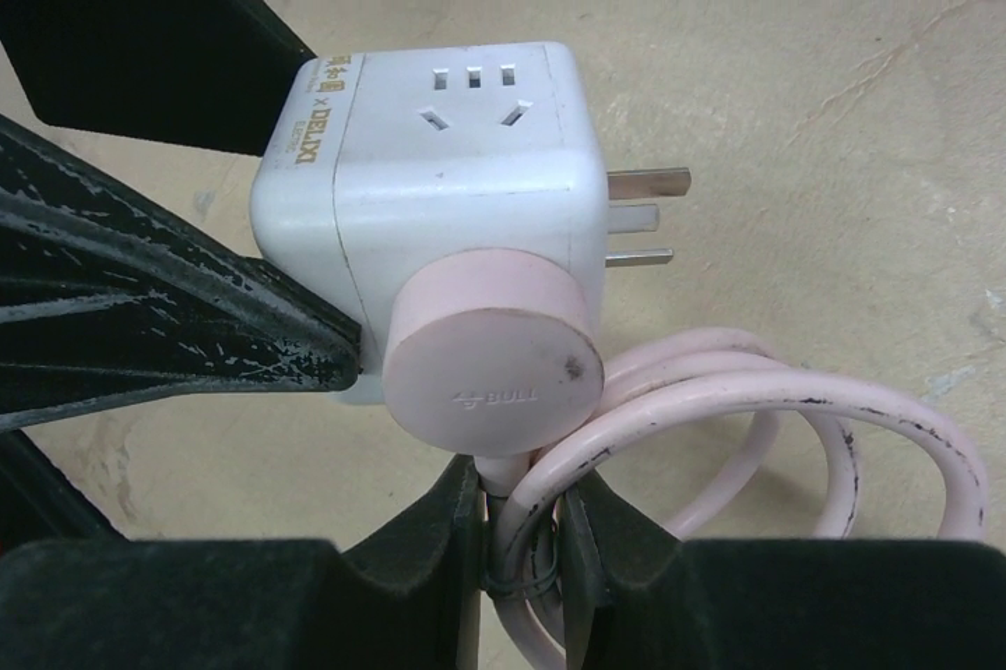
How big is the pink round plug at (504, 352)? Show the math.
Real size: about 3.3 cm
Opposite edges: (386, 352), (597, 352)
Size in pixels = 597 - 386 = 211 px
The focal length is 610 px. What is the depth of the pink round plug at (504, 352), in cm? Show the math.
Depth = focal length * real size / size in pixels = 610 * 3.3 / 211 = 9.5 cm
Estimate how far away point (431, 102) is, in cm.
10.7
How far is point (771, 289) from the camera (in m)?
0.195
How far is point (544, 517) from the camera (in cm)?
11.1
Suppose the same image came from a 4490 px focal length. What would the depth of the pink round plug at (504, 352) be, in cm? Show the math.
Depth = focal length * real size / size in pixels = 4490 * 3.3 / 211 = 70.2 cm
